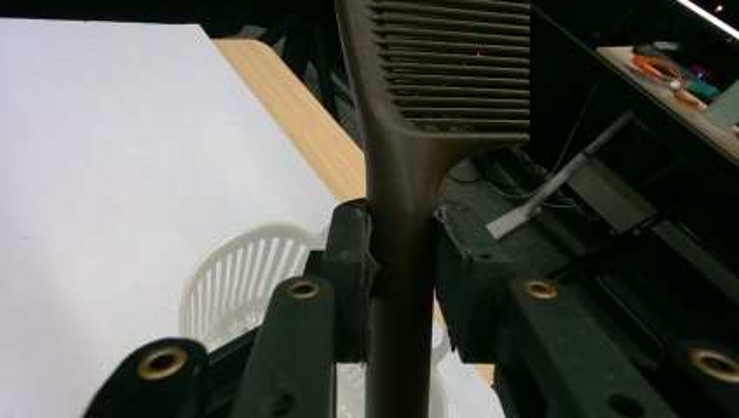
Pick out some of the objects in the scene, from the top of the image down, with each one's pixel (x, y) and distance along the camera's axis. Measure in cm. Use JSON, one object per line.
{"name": "orange cable", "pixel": [649, 65], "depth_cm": 98.3}
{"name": "white plastic basket", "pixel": [227, 293], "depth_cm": 22.9}

